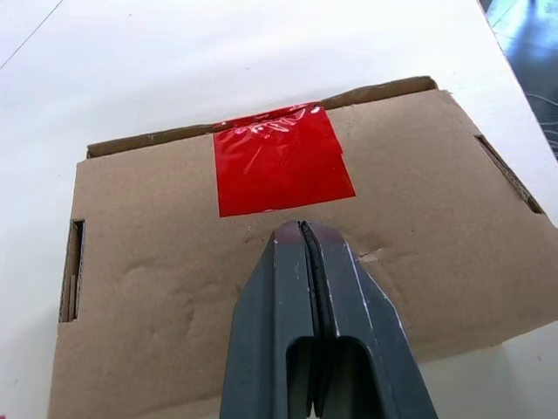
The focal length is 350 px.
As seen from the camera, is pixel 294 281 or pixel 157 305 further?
pixel 157 305

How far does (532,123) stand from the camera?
21.2 centimetres

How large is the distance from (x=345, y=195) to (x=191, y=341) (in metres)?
0.063

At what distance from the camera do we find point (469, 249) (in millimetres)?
98

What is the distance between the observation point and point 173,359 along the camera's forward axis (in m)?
0.088

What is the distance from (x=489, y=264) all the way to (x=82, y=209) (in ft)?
0.423

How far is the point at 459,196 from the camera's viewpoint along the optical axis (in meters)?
0.107

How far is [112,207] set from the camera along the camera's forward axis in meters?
0.116

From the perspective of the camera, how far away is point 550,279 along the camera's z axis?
91mm

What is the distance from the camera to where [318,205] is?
0.110 meters

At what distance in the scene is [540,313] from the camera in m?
0.088

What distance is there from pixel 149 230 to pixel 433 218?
8.9cm

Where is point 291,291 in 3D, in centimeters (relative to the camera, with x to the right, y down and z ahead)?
(0.2, 1.5, 6.4)

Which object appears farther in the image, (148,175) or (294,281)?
(148,175)

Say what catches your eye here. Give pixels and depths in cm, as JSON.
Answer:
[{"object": "red tape", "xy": [279, 161], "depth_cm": 12.0}]

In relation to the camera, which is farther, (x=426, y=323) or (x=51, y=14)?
(x=51, y=14)

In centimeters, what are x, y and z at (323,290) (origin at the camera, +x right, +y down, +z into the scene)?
(0.9, 1.5, 6.5)

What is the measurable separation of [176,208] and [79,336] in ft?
0.150
